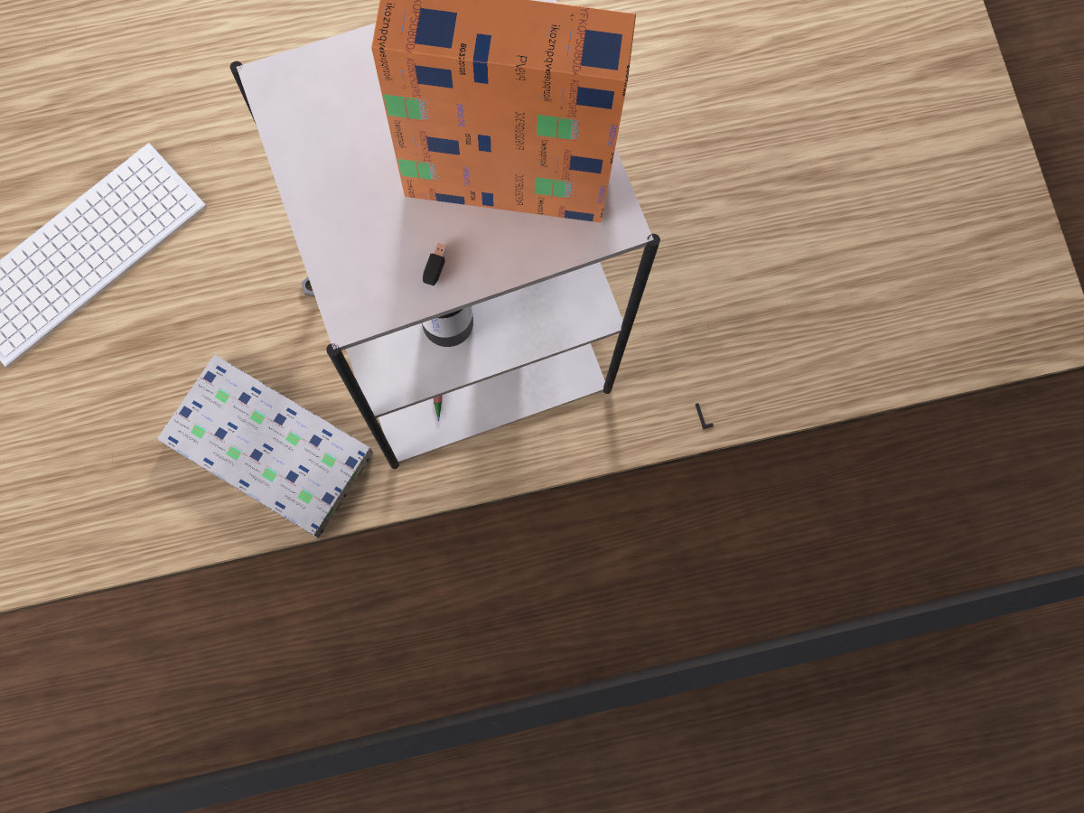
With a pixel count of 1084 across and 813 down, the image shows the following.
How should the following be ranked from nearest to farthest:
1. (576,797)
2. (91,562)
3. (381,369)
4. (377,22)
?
(377,22), (381,369), (91,562), (576,797)

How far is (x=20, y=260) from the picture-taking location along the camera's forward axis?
1761 millimetres

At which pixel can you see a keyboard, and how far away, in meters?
[89,248], 1.767 meters

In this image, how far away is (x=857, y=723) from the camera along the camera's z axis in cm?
224.8

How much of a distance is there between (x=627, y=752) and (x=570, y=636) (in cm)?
22.8

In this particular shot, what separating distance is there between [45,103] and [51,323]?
1.132 ft

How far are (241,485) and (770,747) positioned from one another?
1.11m

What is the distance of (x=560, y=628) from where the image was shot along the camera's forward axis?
227.4 centimetres

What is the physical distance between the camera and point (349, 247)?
116.0cm

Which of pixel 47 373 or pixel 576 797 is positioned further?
pixel 576 797

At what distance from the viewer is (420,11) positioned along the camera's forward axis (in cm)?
90.5

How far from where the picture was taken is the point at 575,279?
1.47m

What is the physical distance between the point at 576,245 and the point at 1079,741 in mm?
1623

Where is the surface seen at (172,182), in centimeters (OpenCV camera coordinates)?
(-53.2, -32.4, 179.2)

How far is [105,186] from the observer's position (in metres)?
1.79

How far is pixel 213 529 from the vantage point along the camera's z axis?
1.70 m

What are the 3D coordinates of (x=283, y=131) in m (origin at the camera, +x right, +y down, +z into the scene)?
(-0.247, -0.262, 1.184)

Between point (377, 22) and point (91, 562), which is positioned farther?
point (91, 562)
